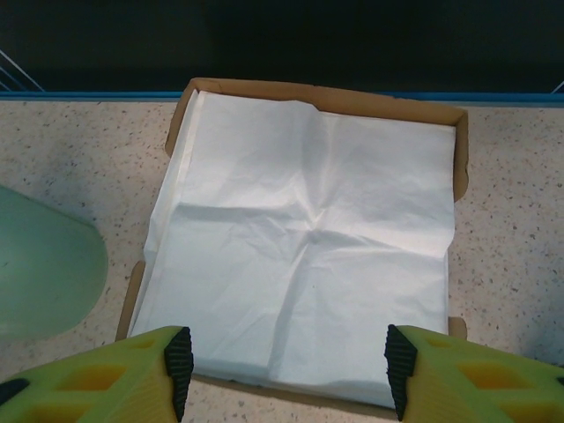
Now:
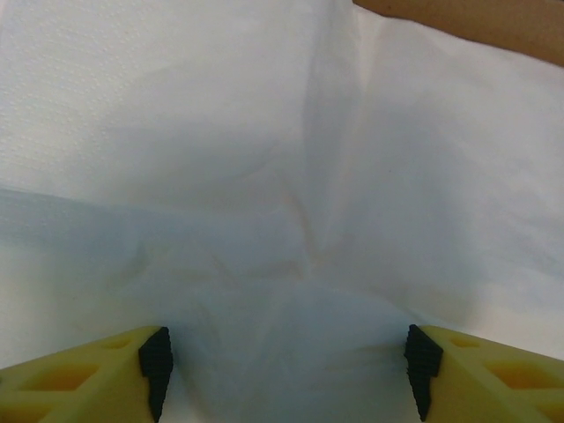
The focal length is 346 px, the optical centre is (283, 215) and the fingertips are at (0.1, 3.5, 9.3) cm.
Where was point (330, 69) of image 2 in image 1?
[314, 144]
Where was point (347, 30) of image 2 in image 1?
[320, 126]
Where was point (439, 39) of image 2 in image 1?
[363, 121]
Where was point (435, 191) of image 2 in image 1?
[363, 187]
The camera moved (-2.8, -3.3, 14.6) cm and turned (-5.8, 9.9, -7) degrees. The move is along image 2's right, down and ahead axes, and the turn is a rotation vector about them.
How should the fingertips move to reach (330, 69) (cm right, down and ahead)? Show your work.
In image 1: (314, 144)
Lens distortion: small
Without the rotation = (314, 144) rotated by (5.8, -9.9, 7) degrees = (265, 108)
Parallax in x = 265 - 330 = -65 px
Pixels from centre = 265 - 283 = -18 px
Depth = (focal length × move right - pixels from centre × move ahead) / parallax = (346 × (-2.8) - (-18) × 14.6) / (-65) = (-968.8 - (-262.8)) / (-65) = -706 / (-65) = 10.9 cm
Right of the camera = (x - centre x) × depth / focal length = (330 - 283) × 10.9 / 346 = 1.5 cm
Down from the camera = (y - centre y) × depth / focal length = (69 - 215) × 10.9 / 346 = -4.6 cm
From the fingertips = (right, down, depth) - fingertips = (1.5, -4.6, 10.9) - (0.1, 3.5, 9.3) = (1.4, -8.1, 1.6) cm
Is that point where the fingertips would close? no
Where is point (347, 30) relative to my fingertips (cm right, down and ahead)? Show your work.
In image 1: (320, 126)
Lens distortion: small
Without the rotation = (320, 126) rotated by (5.8, -9.9, 7) degrees = (273, 90)
Parallax in x = 273 - 347 = -74 px
Pixels from centre = 273 - 283 = -10 px
Depth = (focal length × move right - pixels from centre × move ahead) / parallax = (346 × (-2.8) - (-10) × 14.6) / (-74) = (-968.8 - (-146)) / (-74) = -822.8 / (-74) = 11.1 cm
Right of the camera = (x - centre x) × depth / focal length = (347 - 283) × 11.1 / 346 = 2.1 cm
Down from the camera = (y - centre y) × depth / focal length = (30 - 215) × 11.1 / 346 = -5.9 cm
From the fingertips = (right, down, depth) - fingertips = (2.1, -5.9, 11.1) - (0.1, 3.5, 9.3) = (2.0, -9.4, 1.8) cm
Is that point where the fingertips would close? no
